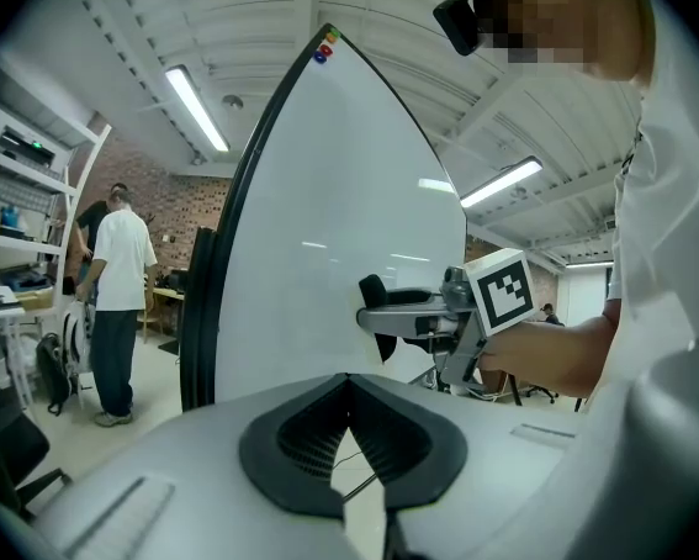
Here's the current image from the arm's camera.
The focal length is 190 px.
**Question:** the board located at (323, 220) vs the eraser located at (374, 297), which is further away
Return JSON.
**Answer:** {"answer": "board"}

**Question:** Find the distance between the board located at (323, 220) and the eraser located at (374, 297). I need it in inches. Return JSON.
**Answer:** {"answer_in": 6.1}

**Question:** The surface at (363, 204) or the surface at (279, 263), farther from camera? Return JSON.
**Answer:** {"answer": "surface at (363, 204)"}

